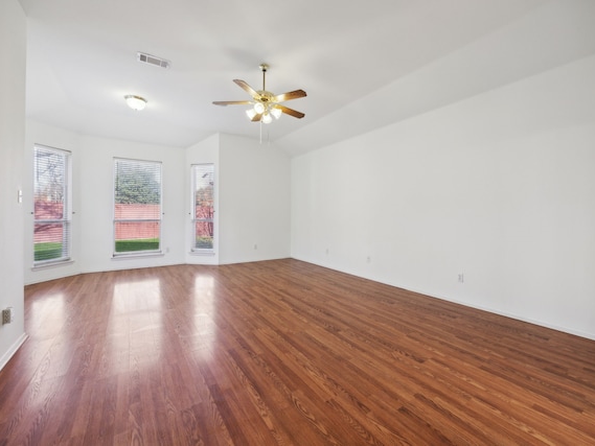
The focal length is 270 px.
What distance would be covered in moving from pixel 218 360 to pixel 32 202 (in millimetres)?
4880

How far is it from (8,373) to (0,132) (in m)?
1.85

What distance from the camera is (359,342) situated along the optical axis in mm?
2596

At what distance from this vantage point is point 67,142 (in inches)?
210

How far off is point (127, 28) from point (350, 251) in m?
4.75

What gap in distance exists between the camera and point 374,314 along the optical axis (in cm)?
330

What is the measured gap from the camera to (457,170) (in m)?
3.72

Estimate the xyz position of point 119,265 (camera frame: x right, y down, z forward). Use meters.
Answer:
(-3.86, 0.93, 6.03)

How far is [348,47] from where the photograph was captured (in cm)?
298

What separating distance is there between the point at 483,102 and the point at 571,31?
1.02 metres

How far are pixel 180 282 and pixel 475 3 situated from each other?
5384 mm

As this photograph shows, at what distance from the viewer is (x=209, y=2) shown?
2423mm

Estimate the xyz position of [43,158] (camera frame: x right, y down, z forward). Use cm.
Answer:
(-455, -117, 502)

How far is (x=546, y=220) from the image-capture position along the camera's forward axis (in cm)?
288

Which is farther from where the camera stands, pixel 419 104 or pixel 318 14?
pixel 419 104

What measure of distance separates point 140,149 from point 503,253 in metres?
7.06

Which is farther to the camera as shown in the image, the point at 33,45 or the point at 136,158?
the point at 136,158

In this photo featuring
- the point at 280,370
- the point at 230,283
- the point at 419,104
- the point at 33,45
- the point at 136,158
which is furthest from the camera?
the point at 136,158

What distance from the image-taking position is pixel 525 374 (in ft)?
6.66

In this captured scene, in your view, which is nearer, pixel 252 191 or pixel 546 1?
pixel 546 1

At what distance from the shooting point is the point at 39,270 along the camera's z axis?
488cm

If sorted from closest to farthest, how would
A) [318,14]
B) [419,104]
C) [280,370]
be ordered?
[280,370] → [318,14] → [419,104]

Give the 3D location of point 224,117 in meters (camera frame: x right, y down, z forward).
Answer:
(-1.40, -2.04, 5.27)
